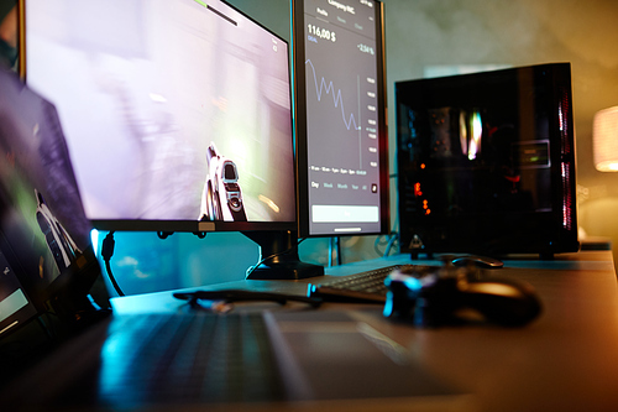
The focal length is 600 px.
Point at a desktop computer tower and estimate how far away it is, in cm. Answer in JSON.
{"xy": [487, 162], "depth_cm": 160.9}
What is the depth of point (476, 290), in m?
0.709
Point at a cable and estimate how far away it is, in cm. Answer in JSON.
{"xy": [108, 257], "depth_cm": 109.0}
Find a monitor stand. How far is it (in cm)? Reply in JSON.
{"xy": [279, 257], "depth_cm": 129.6}
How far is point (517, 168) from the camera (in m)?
1.571
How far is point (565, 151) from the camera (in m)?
1.519
